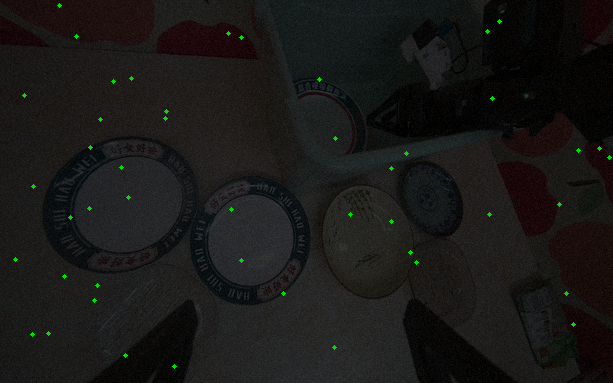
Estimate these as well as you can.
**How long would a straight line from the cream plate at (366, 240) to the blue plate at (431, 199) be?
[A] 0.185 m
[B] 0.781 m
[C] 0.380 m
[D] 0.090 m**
A

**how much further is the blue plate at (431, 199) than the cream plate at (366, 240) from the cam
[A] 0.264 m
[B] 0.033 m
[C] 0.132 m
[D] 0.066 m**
D

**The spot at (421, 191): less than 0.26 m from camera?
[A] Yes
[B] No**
B

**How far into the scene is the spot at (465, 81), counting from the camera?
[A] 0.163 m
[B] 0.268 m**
B

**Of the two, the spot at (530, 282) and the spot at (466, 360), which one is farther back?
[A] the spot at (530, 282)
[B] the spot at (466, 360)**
A

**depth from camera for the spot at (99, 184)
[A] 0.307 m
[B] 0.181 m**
A

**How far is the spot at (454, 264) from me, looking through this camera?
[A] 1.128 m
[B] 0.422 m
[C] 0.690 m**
B

